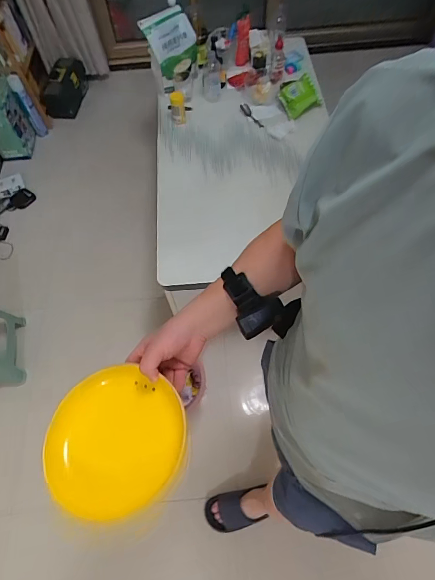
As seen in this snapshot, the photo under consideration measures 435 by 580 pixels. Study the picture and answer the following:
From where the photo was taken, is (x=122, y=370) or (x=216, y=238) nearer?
(x=122, y=370)

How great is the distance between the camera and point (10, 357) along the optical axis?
150.7 cm

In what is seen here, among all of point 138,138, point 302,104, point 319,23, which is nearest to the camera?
point 302,104

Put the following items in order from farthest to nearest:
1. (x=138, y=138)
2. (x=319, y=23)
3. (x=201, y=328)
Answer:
(x=138, y=138) → (x=319, y=23) → (x=201, y=328)

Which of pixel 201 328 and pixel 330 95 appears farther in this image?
pixel 330 95

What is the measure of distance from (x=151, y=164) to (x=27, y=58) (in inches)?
25.04

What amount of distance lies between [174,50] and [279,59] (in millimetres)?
391

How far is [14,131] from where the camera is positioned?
1516 millimetres

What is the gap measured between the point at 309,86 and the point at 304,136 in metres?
0.164

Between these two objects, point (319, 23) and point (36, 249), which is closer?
point (319, 23)

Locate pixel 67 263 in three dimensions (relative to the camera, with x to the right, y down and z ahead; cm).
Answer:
(-76.9, -13.4, 184.0)

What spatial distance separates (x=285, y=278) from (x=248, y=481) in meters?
0.980

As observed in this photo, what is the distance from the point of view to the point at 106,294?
1.939 m

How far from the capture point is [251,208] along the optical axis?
4.336ft

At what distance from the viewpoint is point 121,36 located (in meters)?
1.369

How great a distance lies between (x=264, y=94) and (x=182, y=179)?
42.8cm

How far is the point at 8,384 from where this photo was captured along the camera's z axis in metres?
1.433

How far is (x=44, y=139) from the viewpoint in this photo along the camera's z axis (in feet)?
5.288

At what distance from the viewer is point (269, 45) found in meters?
1.289

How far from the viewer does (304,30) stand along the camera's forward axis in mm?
1462

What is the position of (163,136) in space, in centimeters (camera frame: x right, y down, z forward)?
(-18.4, -52.7, 123.1)

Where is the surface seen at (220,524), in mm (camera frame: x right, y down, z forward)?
(11, 763, 1170)

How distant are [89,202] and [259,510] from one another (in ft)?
5.079
